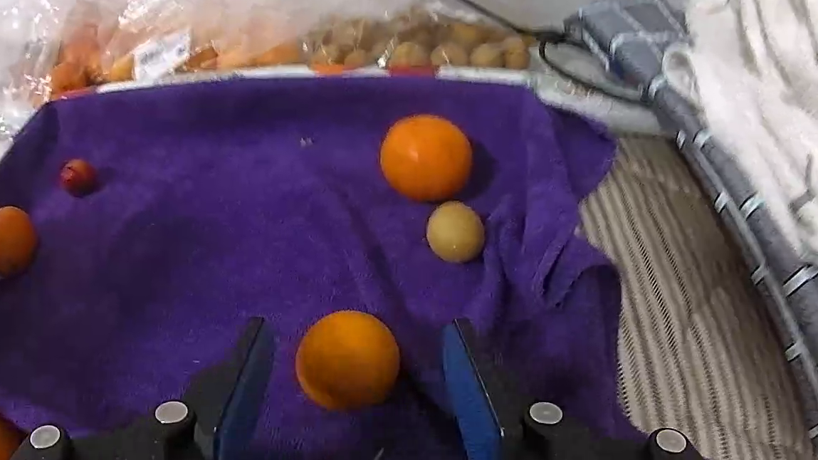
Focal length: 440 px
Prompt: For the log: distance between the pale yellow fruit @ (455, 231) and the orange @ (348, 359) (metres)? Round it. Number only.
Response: 0.07

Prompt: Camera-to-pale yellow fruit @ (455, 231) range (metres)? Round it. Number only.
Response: 0.17

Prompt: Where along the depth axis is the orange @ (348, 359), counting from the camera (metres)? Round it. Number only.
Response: 0.13

